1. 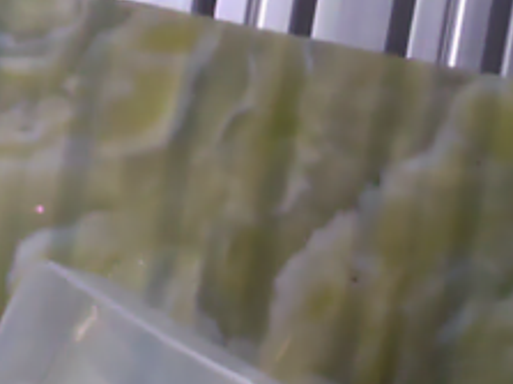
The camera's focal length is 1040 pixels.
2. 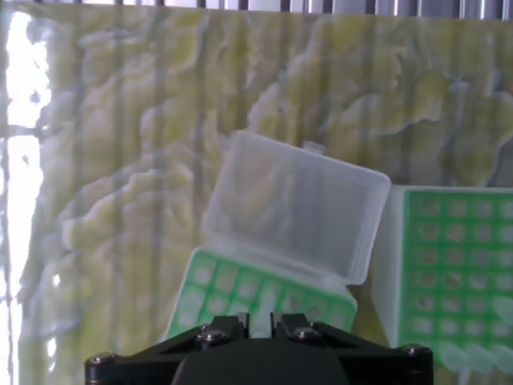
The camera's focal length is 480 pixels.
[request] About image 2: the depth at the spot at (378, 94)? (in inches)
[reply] Roughly 17.7 inches
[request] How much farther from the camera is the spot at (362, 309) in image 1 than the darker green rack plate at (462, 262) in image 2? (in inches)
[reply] 3.7 inches
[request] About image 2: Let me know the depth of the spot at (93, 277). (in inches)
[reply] Roughly 19.0 inches
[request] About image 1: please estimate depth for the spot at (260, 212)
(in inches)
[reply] Roughly 16.6 inches
